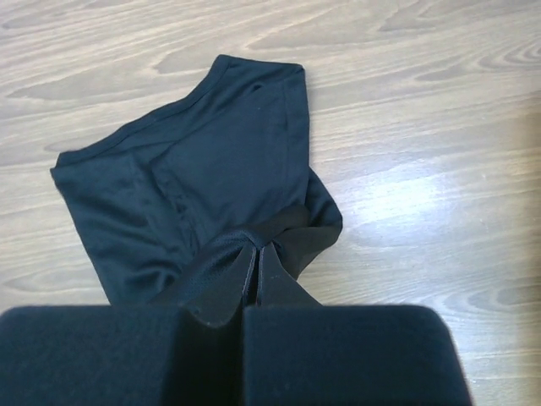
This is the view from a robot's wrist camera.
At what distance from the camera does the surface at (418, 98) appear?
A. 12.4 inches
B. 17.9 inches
A. 12.4 inches
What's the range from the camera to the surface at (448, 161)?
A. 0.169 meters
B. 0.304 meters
B. 0.304 meters
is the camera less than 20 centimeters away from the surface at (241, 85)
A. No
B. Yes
A. No
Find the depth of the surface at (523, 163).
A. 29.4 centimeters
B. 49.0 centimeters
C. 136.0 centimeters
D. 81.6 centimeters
A. 29.4 centimeters
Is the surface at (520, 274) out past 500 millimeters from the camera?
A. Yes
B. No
B. No
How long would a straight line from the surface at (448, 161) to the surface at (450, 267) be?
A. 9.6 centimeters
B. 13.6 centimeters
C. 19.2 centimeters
A. 9.6 centimeters
